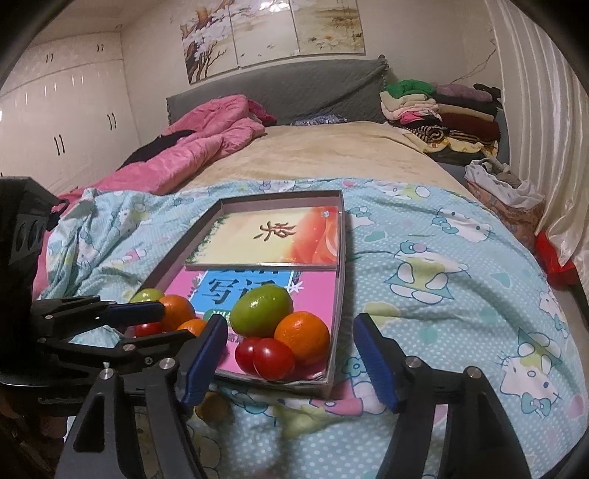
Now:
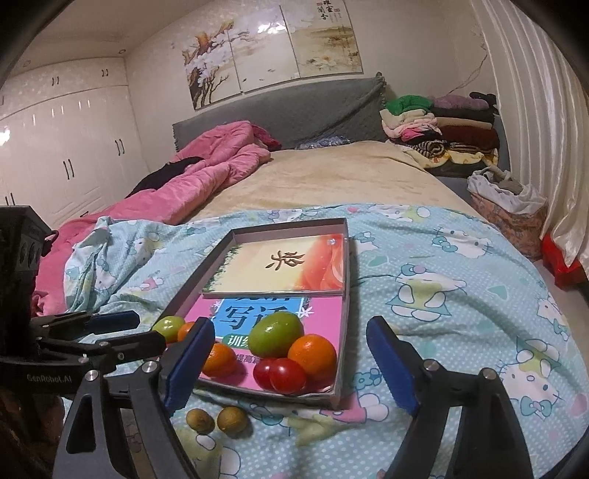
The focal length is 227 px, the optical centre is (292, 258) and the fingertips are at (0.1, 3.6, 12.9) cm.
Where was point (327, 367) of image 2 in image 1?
[318, 350]
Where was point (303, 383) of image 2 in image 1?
[291, 368]
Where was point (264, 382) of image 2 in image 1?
[247, 365]
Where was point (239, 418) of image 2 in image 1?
[219, 405]
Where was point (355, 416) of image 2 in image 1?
[350, 407]
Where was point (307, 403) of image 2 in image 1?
[296, 391]
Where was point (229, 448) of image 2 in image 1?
[208, 438]
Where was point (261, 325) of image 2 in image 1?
[246, 299]
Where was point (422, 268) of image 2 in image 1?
[422, 247]
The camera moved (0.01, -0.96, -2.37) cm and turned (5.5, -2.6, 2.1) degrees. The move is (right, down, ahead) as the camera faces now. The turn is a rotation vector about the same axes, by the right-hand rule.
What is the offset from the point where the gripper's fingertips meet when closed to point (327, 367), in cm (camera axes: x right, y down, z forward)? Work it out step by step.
Same point in image 1: (318, 350)
Lens distortion: small
Corrected for the turn = (318, 350) rotated by (-5.5, 2.6, -2.1) degrees = (334, 376)
Disparity in y = 376 - 367 = 9 px, too small to triangulate
Depth by eye ≈ 16.3 cm
Right of the camera ≈ 2.8 cm
Down from the camera ≈ 8.7 cm
Offset = (right, down, depth) - fingertips = (2.8, 8.7, 16.3) - (0.1, 3.6, 12.9) = (2.7, 5.1, 3.4) cm
Between the fingers? no
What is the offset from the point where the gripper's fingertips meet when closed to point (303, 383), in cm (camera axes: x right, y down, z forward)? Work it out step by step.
Same point in image 1: (291, 368)
Lens distortion: too large to triangulate
Depth by eye ≈ 14.4 cm
Right of the camera ≈ 0.8 cm
Down from the camera ≈ 8.9 cm
Offset = (right, down, depth) - fingertips = (0.8, 8.9, 14.4) - (0.1, 3.6, 12.9) = (0.7, 5.3, 1.5) cm
Between the fingers? no
